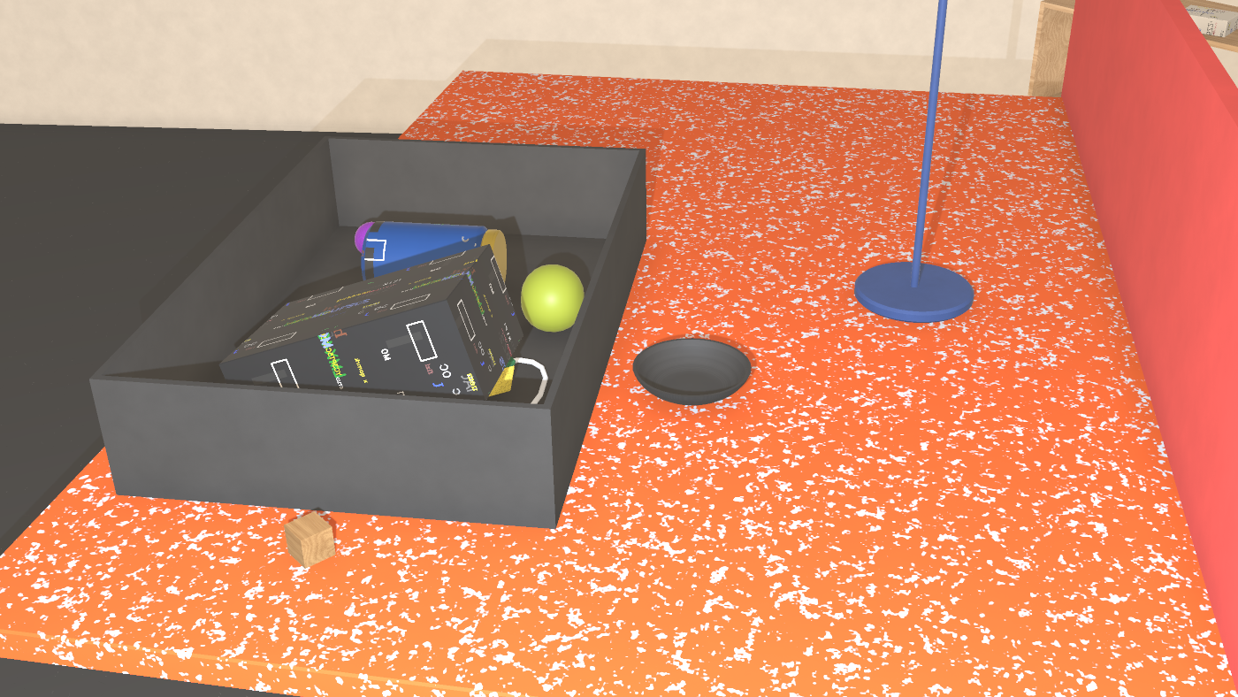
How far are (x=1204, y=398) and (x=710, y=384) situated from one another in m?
0.459

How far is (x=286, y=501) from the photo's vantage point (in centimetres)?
118.6

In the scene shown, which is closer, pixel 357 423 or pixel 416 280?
pixel 357 423

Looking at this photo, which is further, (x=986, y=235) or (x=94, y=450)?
(x=94, y=450)

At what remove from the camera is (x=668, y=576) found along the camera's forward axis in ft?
3.606

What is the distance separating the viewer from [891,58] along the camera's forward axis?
13.039ft

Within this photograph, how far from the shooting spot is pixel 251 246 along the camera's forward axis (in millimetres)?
1455

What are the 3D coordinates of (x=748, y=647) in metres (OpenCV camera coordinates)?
(0.098, 0.226, 1.023)

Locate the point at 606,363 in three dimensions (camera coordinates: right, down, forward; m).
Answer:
(-0.013, 0.015, 1.395)

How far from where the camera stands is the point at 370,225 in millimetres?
1617

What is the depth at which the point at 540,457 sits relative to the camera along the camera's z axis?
1123 millimetres

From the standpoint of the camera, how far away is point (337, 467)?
1159mm

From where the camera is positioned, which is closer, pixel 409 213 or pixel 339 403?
pixel 339 403

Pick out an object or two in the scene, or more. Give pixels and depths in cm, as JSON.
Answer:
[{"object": "block", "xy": [309, 539], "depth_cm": 110.6}]

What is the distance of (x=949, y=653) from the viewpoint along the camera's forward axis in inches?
39.94

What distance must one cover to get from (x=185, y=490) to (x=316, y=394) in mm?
173

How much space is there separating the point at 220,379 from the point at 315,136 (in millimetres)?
2997

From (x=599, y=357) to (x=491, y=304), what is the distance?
156mm
